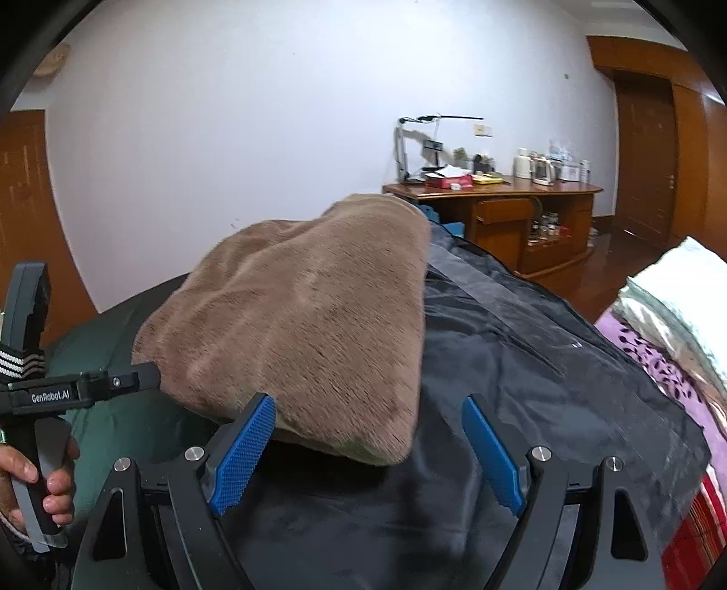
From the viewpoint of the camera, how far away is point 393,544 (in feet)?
0.431

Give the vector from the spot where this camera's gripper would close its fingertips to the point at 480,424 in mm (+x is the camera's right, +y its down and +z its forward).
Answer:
(39, 1, -41)

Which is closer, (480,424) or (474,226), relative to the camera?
(480,424)

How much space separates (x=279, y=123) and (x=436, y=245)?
1232mm

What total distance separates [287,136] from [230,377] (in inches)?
57.20

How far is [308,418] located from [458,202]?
1481mm

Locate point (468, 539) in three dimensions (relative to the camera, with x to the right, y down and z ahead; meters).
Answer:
(0.063, 0.137, 0.126)

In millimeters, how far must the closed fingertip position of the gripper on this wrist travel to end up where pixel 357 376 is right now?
16

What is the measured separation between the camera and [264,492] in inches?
6.55

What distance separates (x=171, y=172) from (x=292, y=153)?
0.674m

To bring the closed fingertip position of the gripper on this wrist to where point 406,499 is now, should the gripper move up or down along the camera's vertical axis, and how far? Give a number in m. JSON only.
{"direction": "down", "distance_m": 0.083}

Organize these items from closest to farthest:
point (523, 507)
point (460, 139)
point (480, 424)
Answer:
1. point (523, 507)
2. point (480, 424)
3. point (460, 139)

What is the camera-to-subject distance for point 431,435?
0.197 metres

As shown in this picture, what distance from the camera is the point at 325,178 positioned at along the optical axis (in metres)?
1.363

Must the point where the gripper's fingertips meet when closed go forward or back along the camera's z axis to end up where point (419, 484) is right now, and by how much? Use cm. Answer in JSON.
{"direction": "forward", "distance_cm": 3.6}

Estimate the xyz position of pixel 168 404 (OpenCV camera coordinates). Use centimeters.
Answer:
(-21.1, 9.0, 23.3)

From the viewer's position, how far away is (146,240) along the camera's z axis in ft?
3.855

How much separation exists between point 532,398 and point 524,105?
2.315m

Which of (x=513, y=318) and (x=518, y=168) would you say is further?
(x=518, y=168)

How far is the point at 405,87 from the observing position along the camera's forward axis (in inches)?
46.38

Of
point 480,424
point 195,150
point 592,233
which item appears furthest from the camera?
point 592,233

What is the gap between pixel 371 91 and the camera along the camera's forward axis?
3.777ft

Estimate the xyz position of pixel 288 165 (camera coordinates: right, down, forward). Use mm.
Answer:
(-411, -802, 1262)

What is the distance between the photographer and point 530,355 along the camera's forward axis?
24.4 centimetres

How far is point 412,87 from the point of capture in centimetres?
118.8

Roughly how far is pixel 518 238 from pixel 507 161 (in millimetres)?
653
